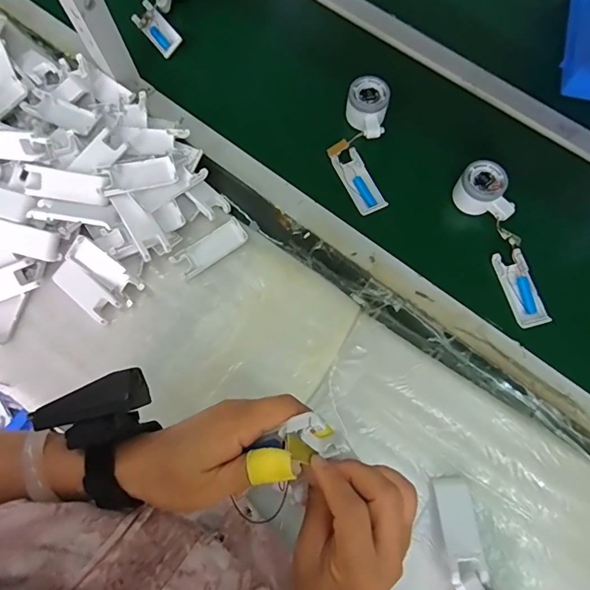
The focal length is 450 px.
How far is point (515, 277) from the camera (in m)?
0.571
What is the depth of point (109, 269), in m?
0.576
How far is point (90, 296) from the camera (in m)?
0.575
